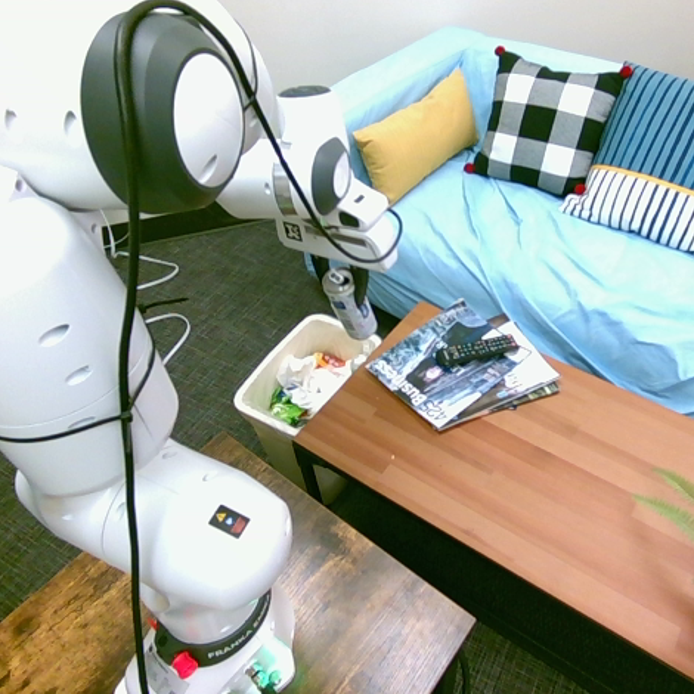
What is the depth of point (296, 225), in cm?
87.5
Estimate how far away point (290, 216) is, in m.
0.706
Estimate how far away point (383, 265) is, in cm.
83.3
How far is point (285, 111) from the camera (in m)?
0.702
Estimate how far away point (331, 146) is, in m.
0.683
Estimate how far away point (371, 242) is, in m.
0.813
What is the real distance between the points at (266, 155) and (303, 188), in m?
0.058
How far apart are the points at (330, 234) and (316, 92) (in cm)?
20.9
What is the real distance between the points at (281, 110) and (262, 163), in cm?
9.1
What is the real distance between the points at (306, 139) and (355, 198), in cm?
13.7
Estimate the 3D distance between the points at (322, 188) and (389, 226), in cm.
16.7
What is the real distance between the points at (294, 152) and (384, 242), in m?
0.194
